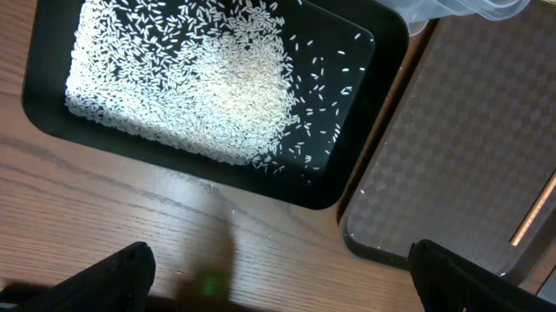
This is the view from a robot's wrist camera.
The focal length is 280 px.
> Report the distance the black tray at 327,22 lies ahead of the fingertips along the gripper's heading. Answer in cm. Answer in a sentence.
Depth-wise, along the approach, the black tray at 327,22 lies in front of the fingers by 21.8 cm.
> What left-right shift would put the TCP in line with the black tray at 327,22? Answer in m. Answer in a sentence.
Relative to the jaws, the side-to-side position of the black tray at 327,22 is 0.044 m to the right.
